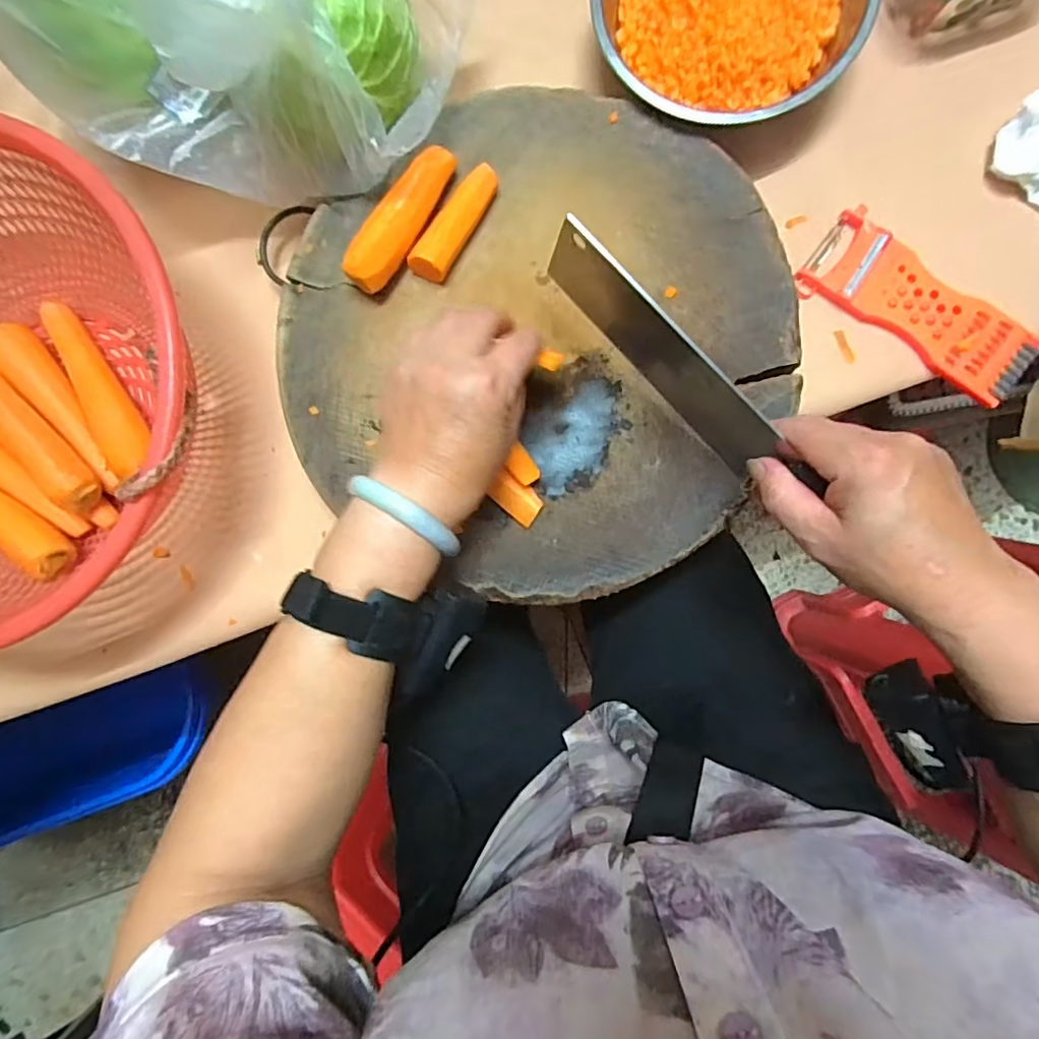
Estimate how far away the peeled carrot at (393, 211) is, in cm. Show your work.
Edges: (446, 149), (355, 285)
Physical span ~ 11.3 cm
Span in the image = sqrt((446 - 355)**2 + (285 - 149)**2) = 164 px
Focal length ~ 570 px
Depth = focal length * physical span / span in the image = 570 * 11.3 / 164 = 39.3 cm
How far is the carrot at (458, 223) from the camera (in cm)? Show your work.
Edges: (488, 164), (420, 278)
Physical span ~ 9.1 cm
Span in the image = sqrt((488 - 420)**2 + (278 - 164)**2) = 133 px
Depth = focal length * physical span / span in the image = 570 * 9.1 / 133 = 39.0 cm
